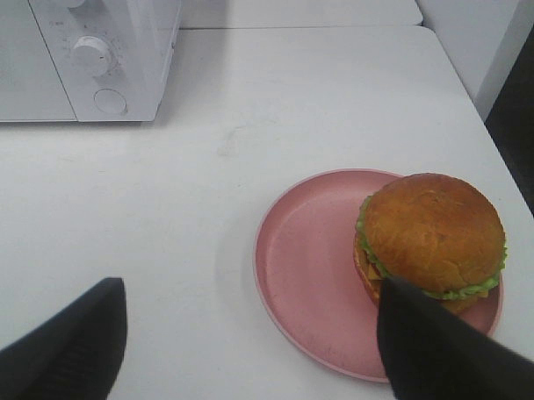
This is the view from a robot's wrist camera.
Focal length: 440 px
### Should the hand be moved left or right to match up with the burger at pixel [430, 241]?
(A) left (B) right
(B)

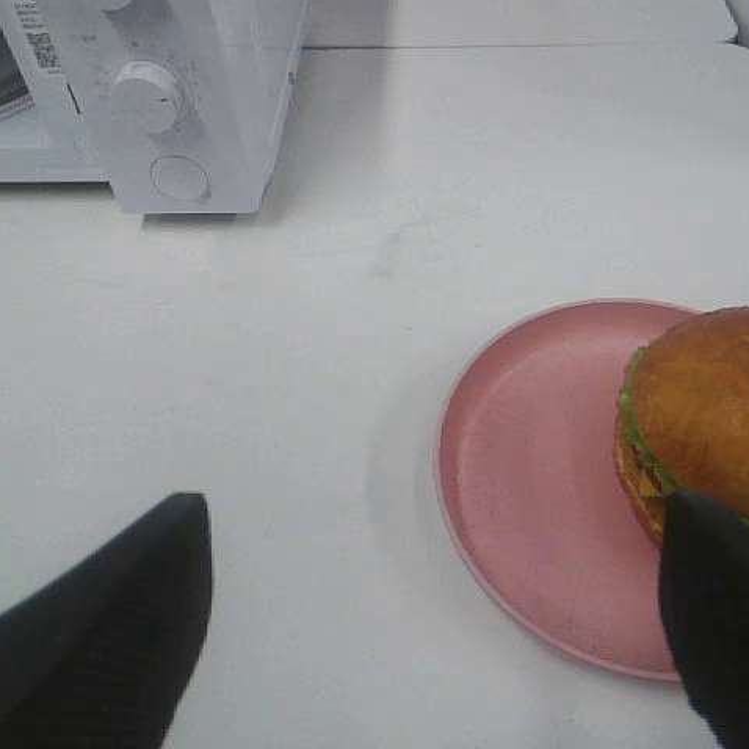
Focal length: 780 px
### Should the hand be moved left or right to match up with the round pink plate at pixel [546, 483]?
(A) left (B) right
(B)

